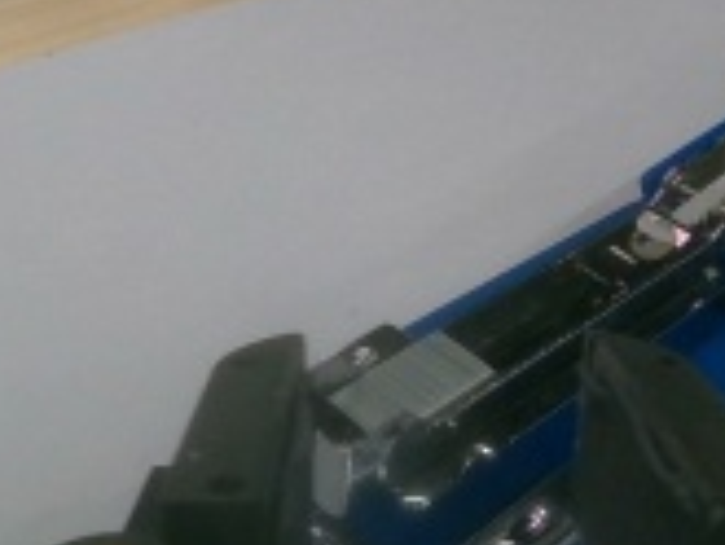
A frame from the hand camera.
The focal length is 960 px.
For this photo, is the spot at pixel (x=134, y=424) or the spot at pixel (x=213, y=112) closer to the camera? the spot at pixel (x=134, y=424)
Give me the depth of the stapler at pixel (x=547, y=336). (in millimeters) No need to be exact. 156 mm
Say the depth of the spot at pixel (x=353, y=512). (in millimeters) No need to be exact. 136 mm
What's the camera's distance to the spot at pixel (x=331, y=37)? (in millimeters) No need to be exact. 299 mm
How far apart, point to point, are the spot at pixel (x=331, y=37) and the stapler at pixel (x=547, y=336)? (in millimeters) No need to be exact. 170 mm
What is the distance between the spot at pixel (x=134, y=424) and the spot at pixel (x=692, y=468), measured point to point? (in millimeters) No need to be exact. 121 mm
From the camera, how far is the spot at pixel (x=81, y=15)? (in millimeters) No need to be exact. 354 mm
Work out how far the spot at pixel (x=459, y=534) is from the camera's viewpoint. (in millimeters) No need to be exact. 140 mm
